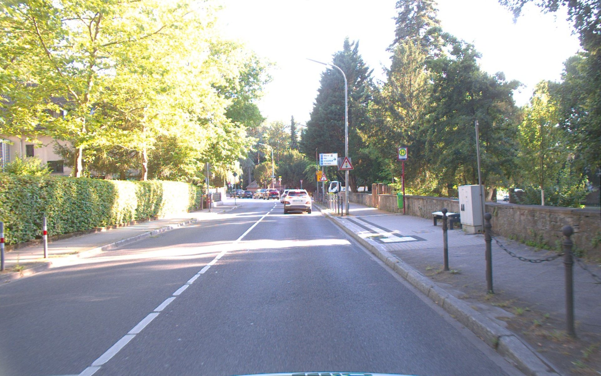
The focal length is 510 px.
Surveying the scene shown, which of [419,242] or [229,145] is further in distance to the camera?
[229,145]

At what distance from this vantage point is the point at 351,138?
52169mm

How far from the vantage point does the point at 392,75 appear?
31.6m

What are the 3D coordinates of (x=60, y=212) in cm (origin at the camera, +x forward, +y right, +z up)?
(1586, -768, -84)

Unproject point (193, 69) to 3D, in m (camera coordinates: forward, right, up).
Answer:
(23.16, -5.13, 5.03)

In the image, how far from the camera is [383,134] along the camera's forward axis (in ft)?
102

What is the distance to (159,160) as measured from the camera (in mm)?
37357

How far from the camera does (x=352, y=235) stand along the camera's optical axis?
57.2 ft

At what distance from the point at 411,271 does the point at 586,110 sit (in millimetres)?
7044

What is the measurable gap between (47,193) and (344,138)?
45.5 meters

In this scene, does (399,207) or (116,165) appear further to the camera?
(116,165)

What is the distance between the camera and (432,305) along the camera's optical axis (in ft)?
23.2

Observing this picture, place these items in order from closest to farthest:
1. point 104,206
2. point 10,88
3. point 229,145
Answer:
point 10,88
point 104,206
point 229,145

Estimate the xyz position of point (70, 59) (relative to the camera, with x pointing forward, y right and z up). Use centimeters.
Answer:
(1827, -850, 431)

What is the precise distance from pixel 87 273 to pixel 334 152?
49373 mm

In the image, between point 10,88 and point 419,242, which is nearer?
point 419,242

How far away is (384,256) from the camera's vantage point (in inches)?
456

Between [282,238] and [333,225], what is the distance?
6.53m

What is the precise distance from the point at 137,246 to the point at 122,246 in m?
0.67

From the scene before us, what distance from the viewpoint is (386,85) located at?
30.9 m

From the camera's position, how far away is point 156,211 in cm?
2739

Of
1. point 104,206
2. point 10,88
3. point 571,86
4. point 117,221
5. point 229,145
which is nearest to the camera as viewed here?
point 571,86

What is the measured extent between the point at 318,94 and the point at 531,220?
1932 inches
